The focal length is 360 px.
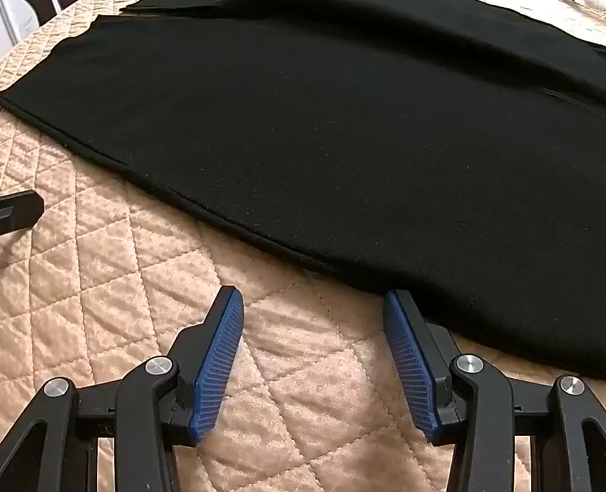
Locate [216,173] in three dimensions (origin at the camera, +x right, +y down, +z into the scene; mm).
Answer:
(-39, -32, 157)

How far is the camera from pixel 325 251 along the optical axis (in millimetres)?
131

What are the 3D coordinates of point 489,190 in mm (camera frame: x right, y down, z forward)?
(83, -23, 144)

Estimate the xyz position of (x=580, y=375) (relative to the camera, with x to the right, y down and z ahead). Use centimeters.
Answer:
(10.8, 5.5, 10.4)

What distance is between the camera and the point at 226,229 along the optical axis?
0.14m

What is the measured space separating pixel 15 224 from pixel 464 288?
196 mm

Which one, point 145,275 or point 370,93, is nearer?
point 145,275

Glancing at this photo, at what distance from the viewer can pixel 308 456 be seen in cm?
9.8

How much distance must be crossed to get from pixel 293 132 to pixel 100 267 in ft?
0.36

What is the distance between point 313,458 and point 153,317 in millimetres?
75

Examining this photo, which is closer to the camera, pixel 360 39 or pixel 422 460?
pixel 422 460

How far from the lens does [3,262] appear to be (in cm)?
13.7

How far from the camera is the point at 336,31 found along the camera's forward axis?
22.8 centimetres

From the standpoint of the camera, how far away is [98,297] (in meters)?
0.13

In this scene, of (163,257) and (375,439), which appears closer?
(375,439)

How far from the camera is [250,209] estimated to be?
14.4 centimetres

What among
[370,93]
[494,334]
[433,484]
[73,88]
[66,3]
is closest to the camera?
[433,484]

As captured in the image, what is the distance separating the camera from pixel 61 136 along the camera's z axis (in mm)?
180

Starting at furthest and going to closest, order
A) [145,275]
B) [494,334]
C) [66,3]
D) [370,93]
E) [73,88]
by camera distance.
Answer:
[66,3] > [73,88] > [370,93] > [145,275] > [494,334]

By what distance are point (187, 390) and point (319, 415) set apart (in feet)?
0.16

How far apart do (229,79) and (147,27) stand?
149 millimetres

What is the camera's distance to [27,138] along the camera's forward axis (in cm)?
18.9

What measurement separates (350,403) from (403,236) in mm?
64
